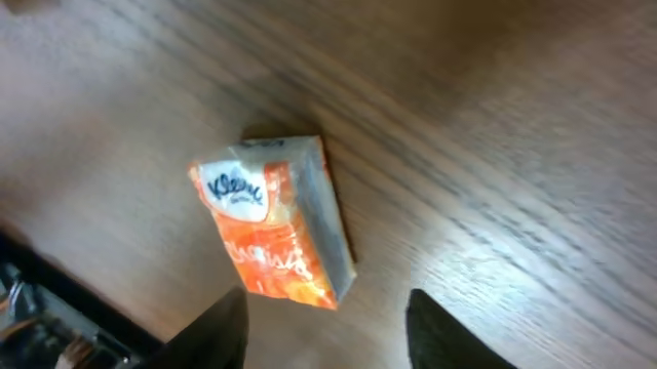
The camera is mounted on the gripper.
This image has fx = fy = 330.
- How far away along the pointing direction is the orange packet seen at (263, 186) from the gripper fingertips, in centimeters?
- around 3.0 cm
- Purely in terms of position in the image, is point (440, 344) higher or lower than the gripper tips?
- lower
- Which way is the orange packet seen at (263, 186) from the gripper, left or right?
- left
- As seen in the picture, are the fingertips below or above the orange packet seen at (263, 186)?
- below
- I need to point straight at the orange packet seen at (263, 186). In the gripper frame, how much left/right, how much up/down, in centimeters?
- left: 2.1 cm / up: 2.4 cm
